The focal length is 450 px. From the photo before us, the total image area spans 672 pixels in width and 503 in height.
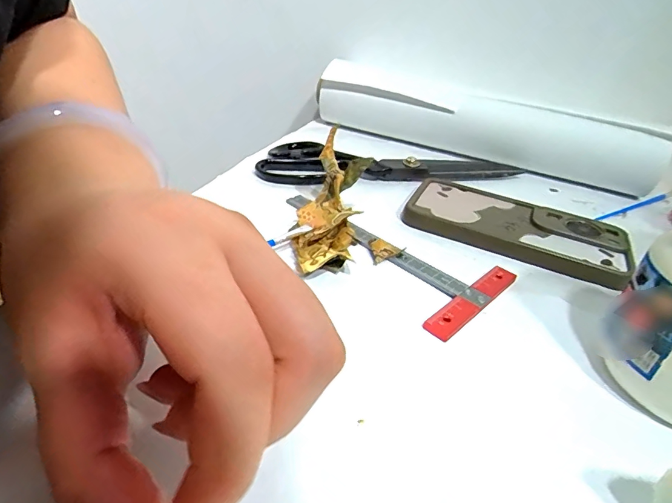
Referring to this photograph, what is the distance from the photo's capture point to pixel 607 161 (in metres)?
0.492

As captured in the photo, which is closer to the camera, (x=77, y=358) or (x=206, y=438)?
(x=206, y=438)

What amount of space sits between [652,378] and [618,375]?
1.4 cm

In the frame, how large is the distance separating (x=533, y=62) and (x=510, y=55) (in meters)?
0.027

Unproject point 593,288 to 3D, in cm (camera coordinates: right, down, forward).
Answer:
(17.0, 2.5, 29.4)

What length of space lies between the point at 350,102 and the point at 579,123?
23.0 cm

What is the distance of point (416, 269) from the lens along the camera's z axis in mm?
283

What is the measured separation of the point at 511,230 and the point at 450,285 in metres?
0.090

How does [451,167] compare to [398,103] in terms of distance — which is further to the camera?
[398,103]

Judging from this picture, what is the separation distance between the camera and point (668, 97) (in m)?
0.320

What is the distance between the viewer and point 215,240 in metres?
0.123

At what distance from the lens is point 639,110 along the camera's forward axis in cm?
36.3

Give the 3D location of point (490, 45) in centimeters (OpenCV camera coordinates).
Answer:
(13.7, -18.3, 39.4)

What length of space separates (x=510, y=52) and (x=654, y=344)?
0.271 meters

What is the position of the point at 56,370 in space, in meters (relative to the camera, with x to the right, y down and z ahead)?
(-0.076, 0.033, 0.122)

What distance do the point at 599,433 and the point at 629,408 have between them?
0.082 feet

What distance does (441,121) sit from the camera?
458 mm

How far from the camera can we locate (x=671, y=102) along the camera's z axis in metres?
0.330

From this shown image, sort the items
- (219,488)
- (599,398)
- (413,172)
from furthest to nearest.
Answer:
(413,172) > (599,398) > (219,488)

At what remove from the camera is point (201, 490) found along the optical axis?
0.102m

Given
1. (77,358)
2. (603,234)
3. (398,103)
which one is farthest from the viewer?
(398,103)

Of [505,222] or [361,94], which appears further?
[361,94]

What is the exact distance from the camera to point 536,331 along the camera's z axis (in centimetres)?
24.7
